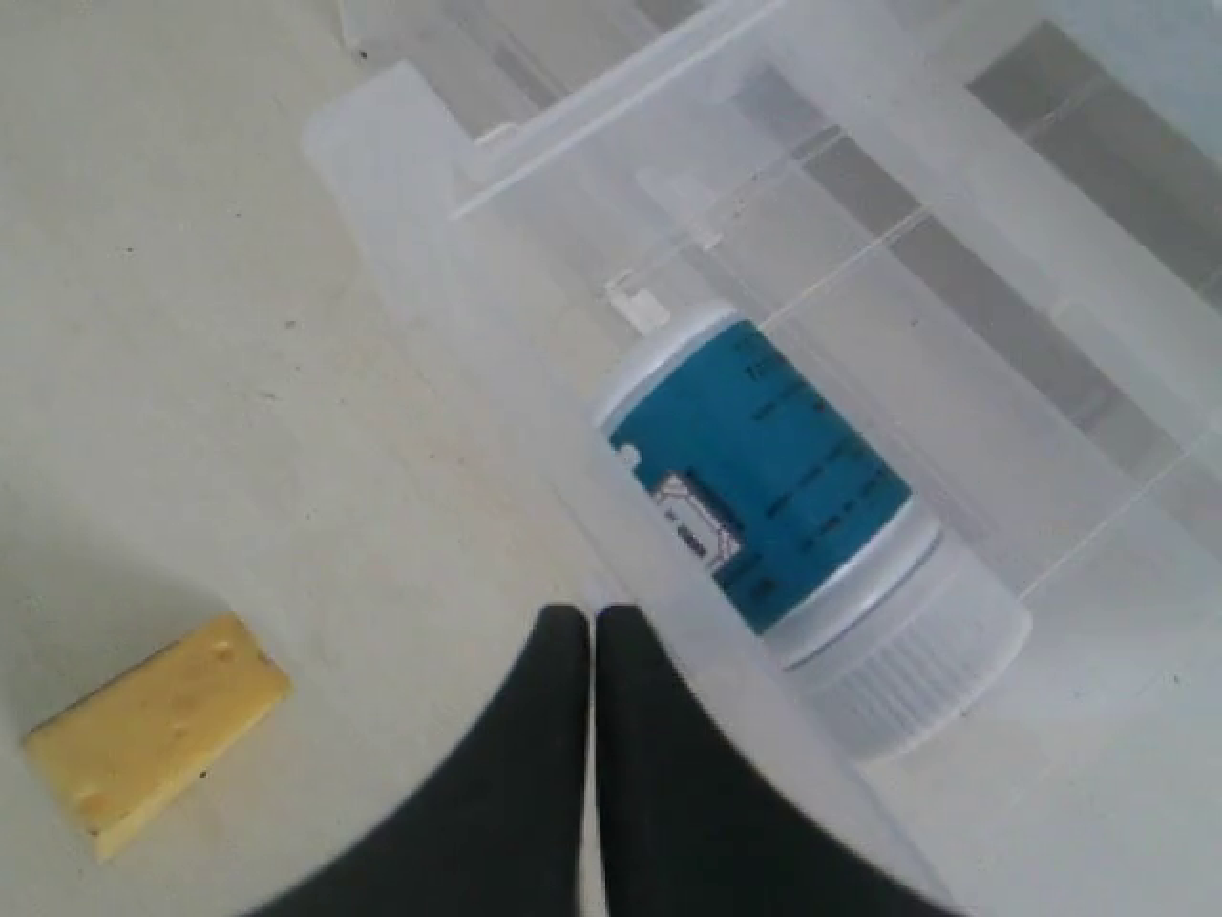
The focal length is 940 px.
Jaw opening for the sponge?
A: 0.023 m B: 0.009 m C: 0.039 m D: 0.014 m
C
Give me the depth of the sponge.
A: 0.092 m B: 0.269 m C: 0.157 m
B
